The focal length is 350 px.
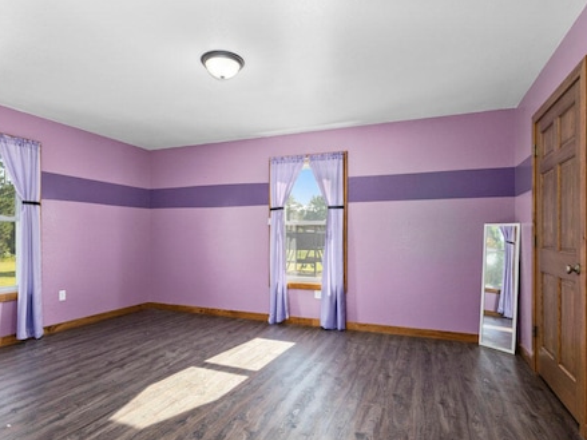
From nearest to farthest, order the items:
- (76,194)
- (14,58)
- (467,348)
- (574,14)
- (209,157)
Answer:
1. (574,14)
2. (14,58)
3. (467,348)
4. (76,194)
5. (209,157)

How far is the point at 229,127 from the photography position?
468 cm

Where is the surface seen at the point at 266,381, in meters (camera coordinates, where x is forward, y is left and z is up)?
(2.81, 0.23, -1.34)

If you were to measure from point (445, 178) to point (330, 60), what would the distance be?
6.98 ft

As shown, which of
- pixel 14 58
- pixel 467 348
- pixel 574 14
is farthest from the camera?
pixel 467 348

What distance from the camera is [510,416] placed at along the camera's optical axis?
2306mm

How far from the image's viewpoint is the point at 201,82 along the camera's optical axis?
130 inches

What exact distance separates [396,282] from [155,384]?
9.52 ft

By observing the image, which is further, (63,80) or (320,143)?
(320,143)

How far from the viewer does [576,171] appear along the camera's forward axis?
2330mm

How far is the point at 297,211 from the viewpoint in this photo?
16.4 feet

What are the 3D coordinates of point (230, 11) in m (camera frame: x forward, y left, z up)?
(2.28, 0.41, 1.32)

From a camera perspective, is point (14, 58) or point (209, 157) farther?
point (209, 157)

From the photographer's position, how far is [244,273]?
508 cm

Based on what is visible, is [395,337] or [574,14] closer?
[574,14]

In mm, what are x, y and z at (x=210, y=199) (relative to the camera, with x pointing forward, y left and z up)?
(5337, 1282, 294)

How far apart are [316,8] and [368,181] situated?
99.5 inches

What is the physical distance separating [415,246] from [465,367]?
1.48m

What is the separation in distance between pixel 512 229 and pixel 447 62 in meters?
1.90

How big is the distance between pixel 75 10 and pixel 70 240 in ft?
10.2

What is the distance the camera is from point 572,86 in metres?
2.43

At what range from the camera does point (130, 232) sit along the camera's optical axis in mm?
5345

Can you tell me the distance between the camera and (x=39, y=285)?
3908mm
